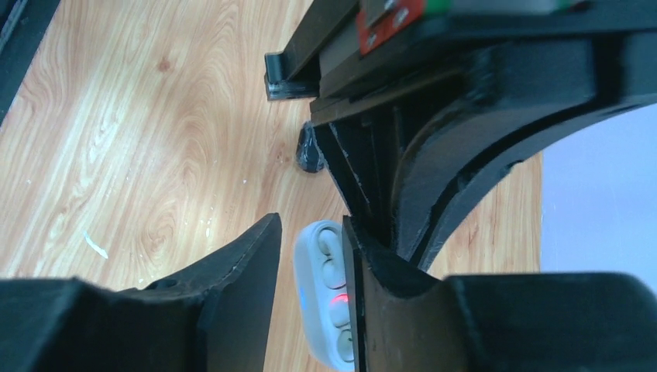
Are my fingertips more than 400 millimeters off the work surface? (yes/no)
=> No.
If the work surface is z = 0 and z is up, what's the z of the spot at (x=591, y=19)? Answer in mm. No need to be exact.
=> It's 361 millimeters up.
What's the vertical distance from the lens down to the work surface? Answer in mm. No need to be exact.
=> It's 390 millimeters up.
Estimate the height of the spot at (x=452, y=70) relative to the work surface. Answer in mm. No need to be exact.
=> Its height is 351 millimeters.
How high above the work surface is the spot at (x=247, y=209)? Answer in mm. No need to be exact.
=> It's 0 millimeters up.
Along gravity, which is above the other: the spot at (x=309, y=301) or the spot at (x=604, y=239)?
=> The spot at (x=309, y=301) is higher.
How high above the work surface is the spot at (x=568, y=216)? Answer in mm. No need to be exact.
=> Its height is 43 millimeters.
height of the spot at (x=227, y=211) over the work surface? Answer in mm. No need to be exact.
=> Its height is 0 millimeters.
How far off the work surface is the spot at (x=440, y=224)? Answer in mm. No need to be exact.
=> It's 297 millimeters up.
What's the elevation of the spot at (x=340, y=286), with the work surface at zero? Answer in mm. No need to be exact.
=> It's 250 millimeters up.
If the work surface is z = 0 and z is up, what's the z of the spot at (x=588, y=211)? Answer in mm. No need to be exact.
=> Its height is 72 millimeters.
